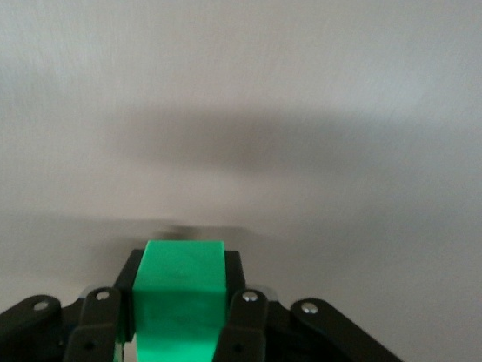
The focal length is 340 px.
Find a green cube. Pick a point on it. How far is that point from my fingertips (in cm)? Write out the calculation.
Where the fingertips would meet: at (185, 284), depth: about 16.4 cm
Green cube: at (179, 306), depth: about 12.4 cm
Ahead = object depth - fingertip depth = 12.4 - 16.4 = -4.0 cm
Right of the fingertips: about 0.0 cm
Down from the fingertips: about -0.7 cm
Straight-line distance = sqrt(ahead^2 + right^2 + down^2) = sqrt((-4.0)^2 + 0.0^2 + (-0.7)^2) = 4.1 cm
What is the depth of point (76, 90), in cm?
16.2
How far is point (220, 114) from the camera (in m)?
0.167
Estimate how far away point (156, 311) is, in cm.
12.4
